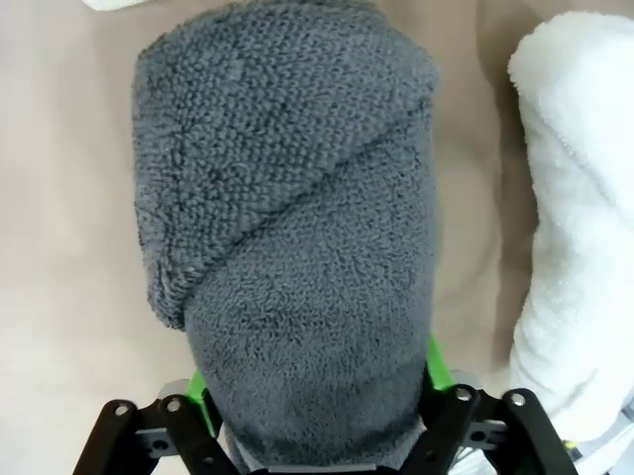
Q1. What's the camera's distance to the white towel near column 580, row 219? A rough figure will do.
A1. 107 millimetres from the camera.

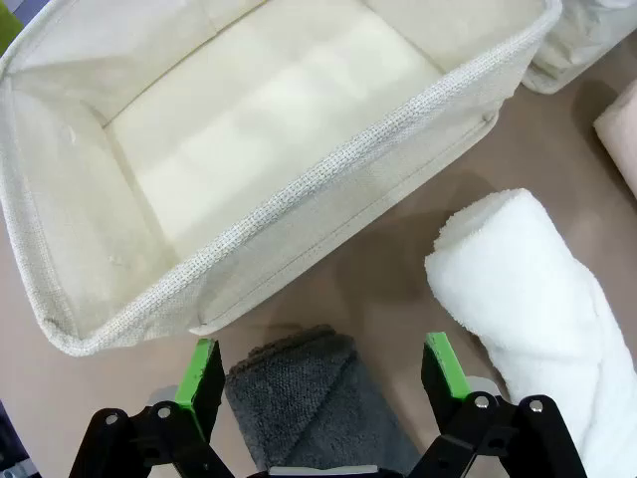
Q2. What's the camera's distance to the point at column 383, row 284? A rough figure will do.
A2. 236 millimetres from the camera.

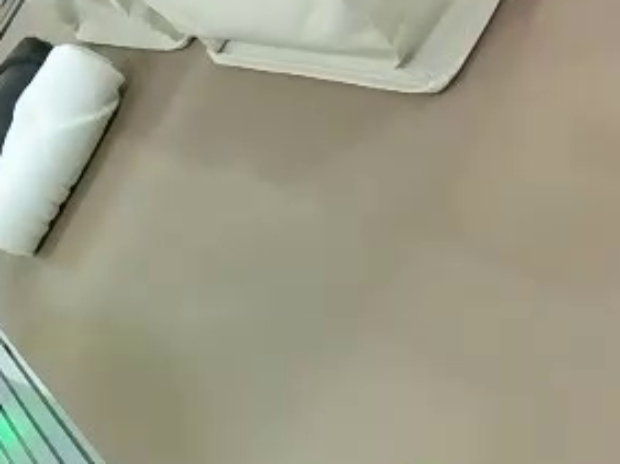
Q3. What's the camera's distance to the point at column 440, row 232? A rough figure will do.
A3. 440 millimetres from the camera.

